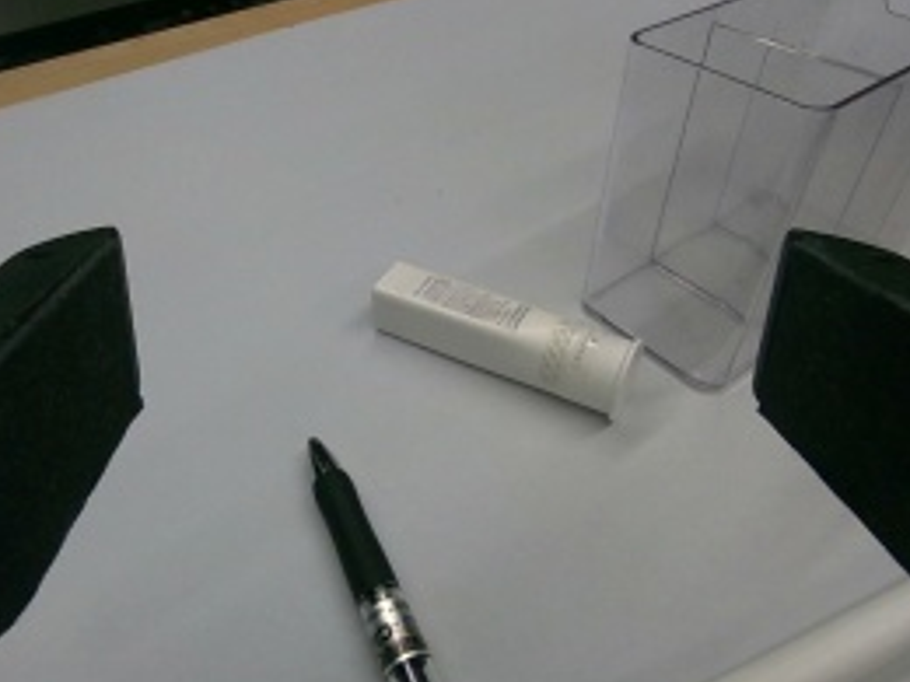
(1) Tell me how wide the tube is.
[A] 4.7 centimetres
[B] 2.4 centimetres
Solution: [B] 2.4 centimetres
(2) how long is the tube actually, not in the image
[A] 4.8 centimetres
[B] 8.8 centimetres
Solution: [B] 8.8 centimetres
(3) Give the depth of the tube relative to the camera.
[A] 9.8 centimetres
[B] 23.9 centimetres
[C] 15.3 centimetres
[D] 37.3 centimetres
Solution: [B] 23.9 centimetres
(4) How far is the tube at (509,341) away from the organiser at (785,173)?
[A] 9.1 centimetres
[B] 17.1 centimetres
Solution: [A] 9.1 centimetres
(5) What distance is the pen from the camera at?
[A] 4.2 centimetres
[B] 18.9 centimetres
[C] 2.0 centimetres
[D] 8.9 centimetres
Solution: [B] 18.9 centimetres
